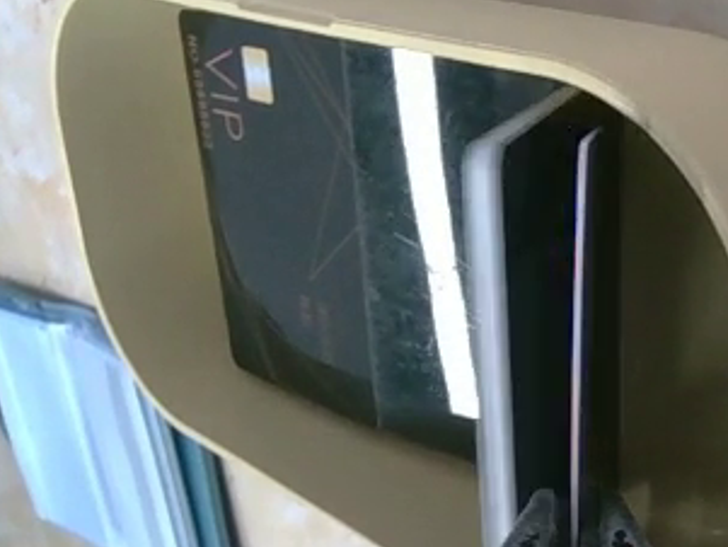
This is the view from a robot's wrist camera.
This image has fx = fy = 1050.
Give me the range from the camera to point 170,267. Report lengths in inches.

11 inches

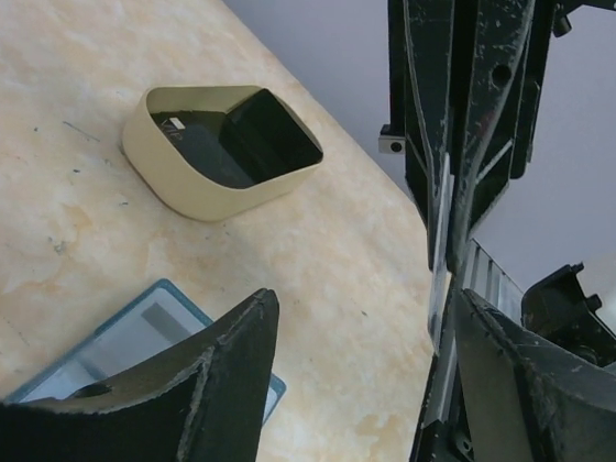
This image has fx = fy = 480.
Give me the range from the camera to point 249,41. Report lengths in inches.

25 inches

